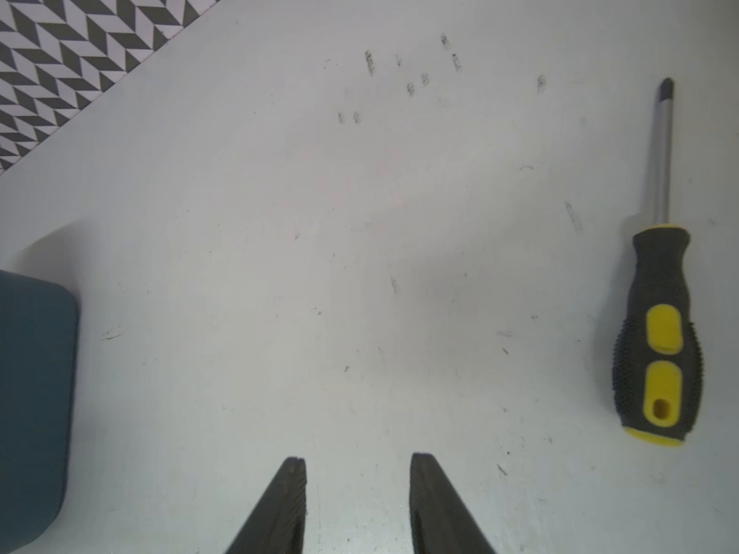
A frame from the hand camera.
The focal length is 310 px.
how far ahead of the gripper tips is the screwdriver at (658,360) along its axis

Close to 3.5 cm.

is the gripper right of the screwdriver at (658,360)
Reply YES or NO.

NO.

